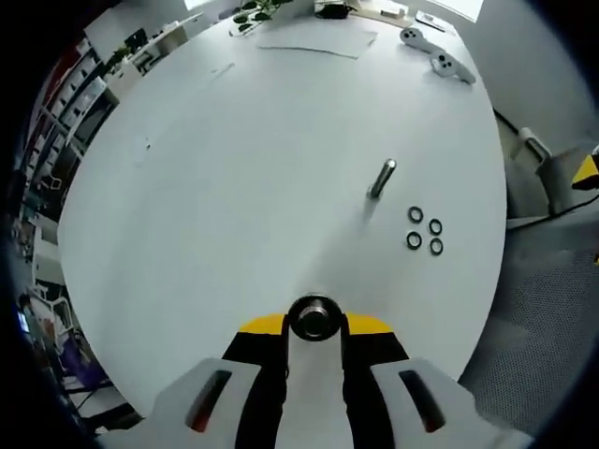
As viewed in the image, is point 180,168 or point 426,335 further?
point 180,168

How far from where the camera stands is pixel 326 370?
0.16 meters

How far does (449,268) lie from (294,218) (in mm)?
177

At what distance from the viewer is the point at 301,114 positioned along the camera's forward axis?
236mm

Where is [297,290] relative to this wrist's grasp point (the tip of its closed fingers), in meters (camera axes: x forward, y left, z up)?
(0.056, 0.011, -0.009)

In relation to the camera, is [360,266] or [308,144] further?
[308,144]

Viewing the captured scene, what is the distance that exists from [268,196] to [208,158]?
0.11m

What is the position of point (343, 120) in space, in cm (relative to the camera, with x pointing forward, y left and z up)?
(22.9, -4.2, 14.0)

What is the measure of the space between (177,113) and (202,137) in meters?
0.13

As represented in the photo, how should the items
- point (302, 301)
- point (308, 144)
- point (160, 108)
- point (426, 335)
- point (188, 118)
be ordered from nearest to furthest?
1. point (302, 301)
2. point (426, 335)
3. point (308, 144)
4. point (188, 118)
5. point (160, 108)

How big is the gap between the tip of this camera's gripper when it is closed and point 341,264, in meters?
0.07

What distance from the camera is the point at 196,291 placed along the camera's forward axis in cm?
18.4

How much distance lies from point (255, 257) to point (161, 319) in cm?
15.9

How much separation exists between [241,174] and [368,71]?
0.29 m

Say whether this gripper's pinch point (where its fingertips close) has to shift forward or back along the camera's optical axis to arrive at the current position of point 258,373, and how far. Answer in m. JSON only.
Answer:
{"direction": "back", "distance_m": 0.070}

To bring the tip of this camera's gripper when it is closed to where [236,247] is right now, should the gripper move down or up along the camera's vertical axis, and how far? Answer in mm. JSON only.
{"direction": "up", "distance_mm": 30}

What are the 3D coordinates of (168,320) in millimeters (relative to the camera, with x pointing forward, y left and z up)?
(175, 174, -113)

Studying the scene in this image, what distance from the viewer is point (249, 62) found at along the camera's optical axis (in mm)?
295

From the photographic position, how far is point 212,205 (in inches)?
8.20

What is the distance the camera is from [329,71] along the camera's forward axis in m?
0.27

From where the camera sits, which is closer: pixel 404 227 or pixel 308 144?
pixel 404 227

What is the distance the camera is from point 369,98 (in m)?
0.24

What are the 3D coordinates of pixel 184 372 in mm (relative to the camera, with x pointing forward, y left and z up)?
(157, 158, -180)

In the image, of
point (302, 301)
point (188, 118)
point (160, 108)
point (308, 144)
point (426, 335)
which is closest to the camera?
point (302, 301)

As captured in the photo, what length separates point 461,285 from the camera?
0.551ft

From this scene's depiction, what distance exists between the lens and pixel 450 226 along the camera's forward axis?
18.6 cm

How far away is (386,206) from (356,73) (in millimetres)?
254
